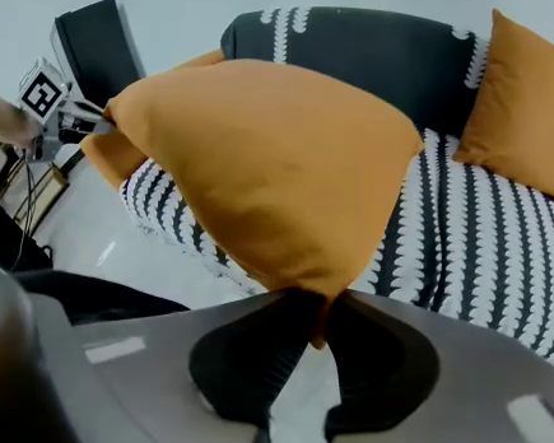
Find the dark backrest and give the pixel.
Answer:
[362,51]

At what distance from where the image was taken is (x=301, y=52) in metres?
0.44

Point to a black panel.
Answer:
(93, 37)

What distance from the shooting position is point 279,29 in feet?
1.37

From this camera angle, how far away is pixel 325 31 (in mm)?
363

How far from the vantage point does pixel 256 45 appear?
48.5 centimetres

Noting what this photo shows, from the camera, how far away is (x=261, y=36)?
45.5 cm
